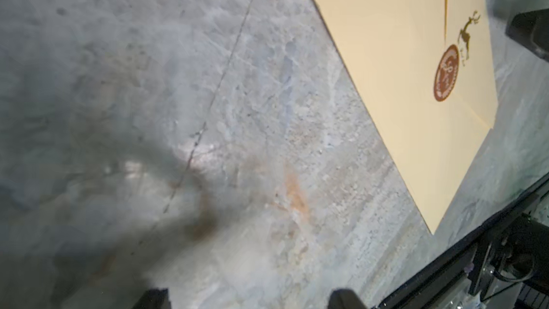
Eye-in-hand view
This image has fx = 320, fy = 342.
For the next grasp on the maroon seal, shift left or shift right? Right.
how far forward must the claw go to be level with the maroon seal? 11.7 centimetres.
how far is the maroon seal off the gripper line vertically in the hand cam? Up by 2.9 centimetres.
